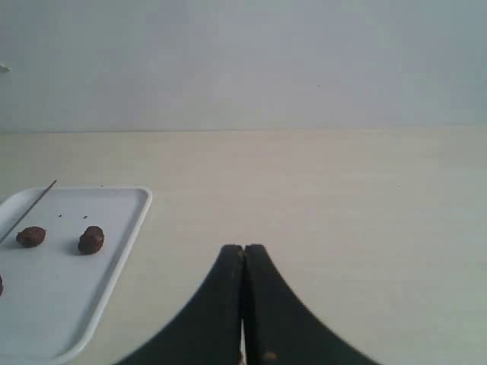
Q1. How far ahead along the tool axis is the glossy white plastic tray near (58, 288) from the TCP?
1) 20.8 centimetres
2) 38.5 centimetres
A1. 1

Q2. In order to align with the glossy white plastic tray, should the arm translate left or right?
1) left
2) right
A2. 1

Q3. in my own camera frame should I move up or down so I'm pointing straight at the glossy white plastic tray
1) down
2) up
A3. 1

